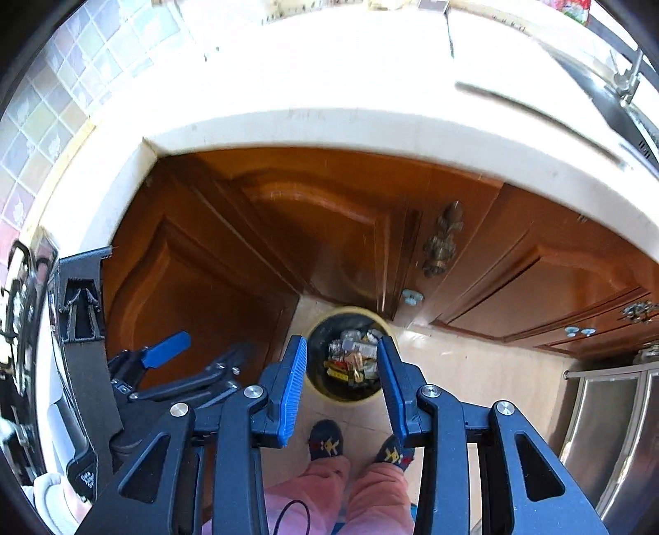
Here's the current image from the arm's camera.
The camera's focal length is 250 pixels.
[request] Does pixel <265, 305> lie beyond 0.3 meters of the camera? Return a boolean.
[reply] true
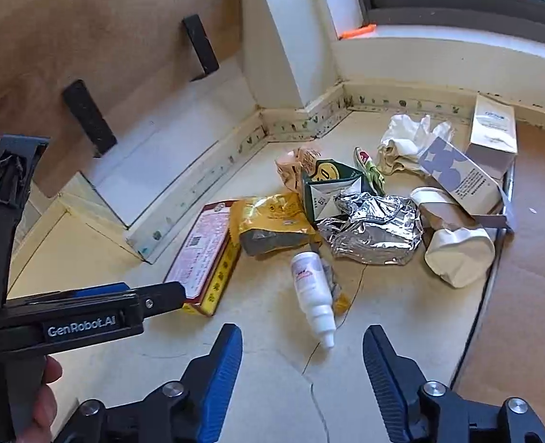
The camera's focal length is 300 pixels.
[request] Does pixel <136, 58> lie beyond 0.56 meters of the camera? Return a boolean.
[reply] false
